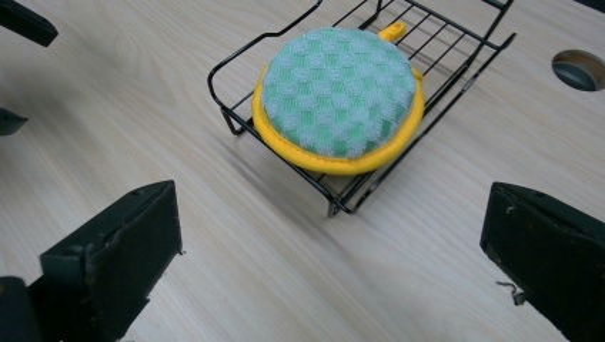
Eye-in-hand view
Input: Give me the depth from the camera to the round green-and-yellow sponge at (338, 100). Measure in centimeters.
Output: Roughly 19.9 cm.
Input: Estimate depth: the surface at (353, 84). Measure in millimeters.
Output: Roughly 204 mm.
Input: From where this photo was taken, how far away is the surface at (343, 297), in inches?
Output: Roughly 8.3 in.
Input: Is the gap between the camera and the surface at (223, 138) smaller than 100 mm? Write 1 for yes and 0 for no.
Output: 0
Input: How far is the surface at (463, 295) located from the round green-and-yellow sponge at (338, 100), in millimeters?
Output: Roughly 155 mm.
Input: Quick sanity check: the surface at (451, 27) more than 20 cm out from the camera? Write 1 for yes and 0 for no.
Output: 1
